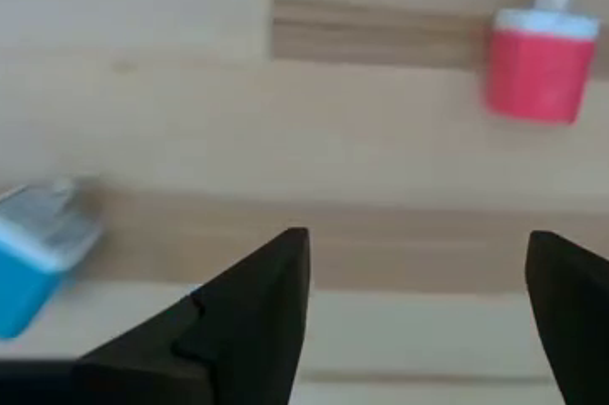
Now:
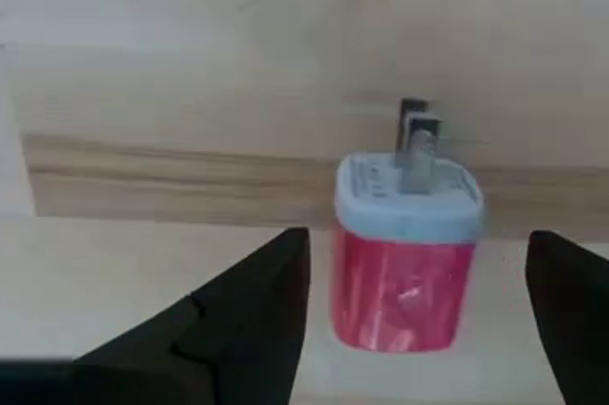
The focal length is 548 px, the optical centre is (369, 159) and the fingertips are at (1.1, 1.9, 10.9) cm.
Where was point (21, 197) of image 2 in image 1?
[259, 44]
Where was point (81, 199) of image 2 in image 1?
[305, 45]
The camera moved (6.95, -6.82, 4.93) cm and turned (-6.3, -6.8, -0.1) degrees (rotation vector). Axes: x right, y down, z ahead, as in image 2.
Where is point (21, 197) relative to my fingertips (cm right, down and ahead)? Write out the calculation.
Same point in image 1: (259, 44)
Lens distortion: small
With the camera's turn undone = (259, 44) rotated by (6.3, 6.8, 0.1) degrees = (323, -18)
Parallax in x = 323 - 21 = 302 px
Pixels from centre = 323 - 369 = -46 px
Depth = (focal length * move right - pixels from centre * move ahead) / parallax = (548 * 6.95 - (-46) * 4.93) / 302 = (3808.6 - (-226.78)) / 302 = 4035.38 / 302 = 13.4 cm
Right of the camera = (x - centre x) * depth / focal length = (21 - 369) * 13.4 / 548 = -8.5 cm
Down from the camera = (y - centre y) * depth / focal length = (197 - 159) * 13.4 / 548 = 0.9 cm
From the fingertips = (right, down, depth) - fingertips = (-8.5, 0.9, 13.4) - (1.1, 1.9, 10.9) = (-9.6, -1.0, 2.5) cm
If I closed now, would that point be between the fingertips? no
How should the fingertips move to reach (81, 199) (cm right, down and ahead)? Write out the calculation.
Same point in image 1: (305, 45)
Lens distortion: small
With the camera's turn undone = (305, 45) rotated by (6.3, 6.8, 0.1) degrees = (370, -19)
Parallax in x = 370 - 81 = 289 px
Pixels from centre = 370 - 369 = 1 px
Depth = (focal length * move right - pixels from centre * move ahead) / parallax = (548 * 6.95 - 1 * 4.93) / 289 = (3808.6 - 4.93) / 289 = 3803.67 / 289 = 13.2 cm
Right of the camera = (x - centre x) * depth / focal length = (81 - 369) * 13.2 / 548 = -6.9 cm
Down from the camera = (y - centre y) * depth / focal length = (199 - 159) * 13.2 / 548 = 1.0 cm
From the fingertips = (right, down, depth) - fingertips = (-6.9, 1.0, 13.2) - (1.1, 1.9, 10.9) = (-8.0, -0.9, 2.3) cm
If I closed now, would that point be between the fingertips? no
